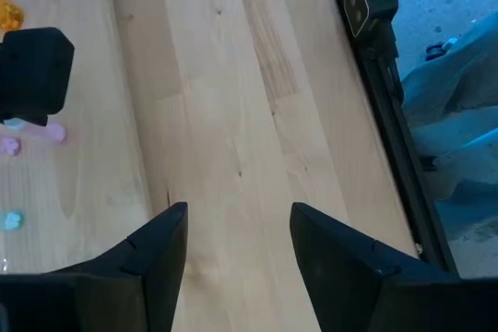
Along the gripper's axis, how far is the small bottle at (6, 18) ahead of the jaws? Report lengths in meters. approx. 0.313 meters
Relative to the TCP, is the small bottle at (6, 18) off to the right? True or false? false
